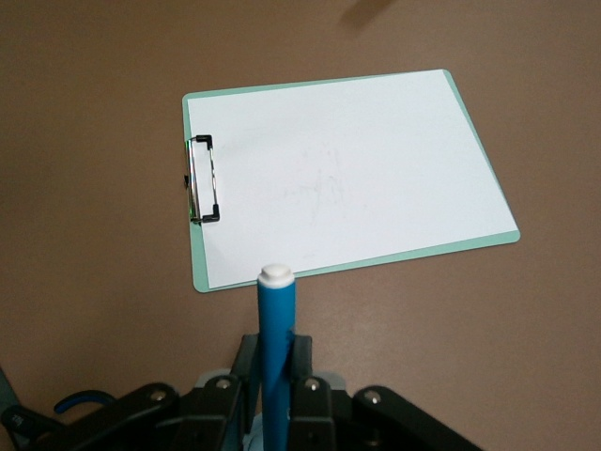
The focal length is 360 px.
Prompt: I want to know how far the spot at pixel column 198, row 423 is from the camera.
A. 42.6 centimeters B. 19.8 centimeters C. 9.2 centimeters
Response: C. 9.2 centimeters

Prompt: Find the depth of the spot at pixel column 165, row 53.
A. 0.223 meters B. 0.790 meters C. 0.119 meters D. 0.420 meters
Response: D. 0.420 meters

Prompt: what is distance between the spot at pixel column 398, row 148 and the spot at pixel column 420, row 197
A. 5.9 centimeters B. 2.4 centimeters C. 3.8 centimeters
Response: A. 5.9 centimeters

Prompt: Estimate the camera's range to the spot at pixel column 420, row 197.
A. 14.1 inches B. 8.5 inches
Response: A. 14.1 inches

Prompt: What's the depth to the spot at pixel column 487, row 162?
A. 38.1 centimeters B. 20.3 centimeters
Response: A. 38.1 centimeters

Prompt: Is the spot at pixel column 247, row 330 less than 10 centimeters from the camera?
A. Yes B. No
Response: B. No

